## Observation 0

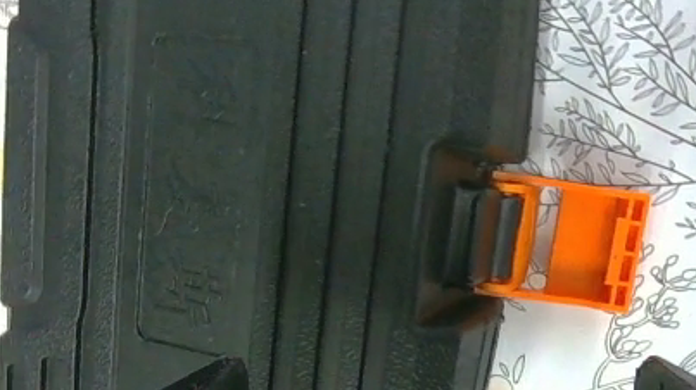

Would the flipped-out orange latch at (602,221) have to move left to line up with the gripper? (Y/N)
Y
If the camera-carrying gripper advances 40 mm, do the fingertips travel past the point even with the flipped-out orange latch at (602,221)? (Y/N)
N
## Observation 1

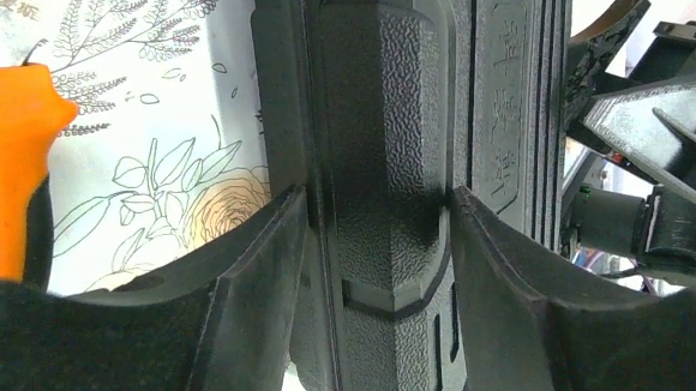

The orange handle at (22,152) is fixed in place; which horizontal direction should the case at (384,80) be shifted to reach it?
Left
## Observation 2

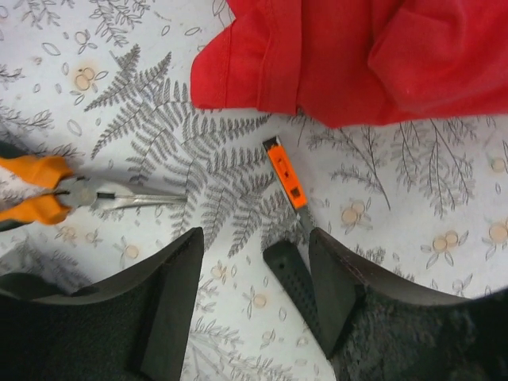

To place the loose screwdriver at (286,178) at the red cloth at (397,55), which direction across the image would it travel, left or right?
Right
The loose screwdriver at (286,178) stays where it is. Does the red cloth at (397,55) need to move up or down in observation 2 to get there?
Down
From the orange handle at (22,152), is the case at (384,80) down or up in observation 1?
Up
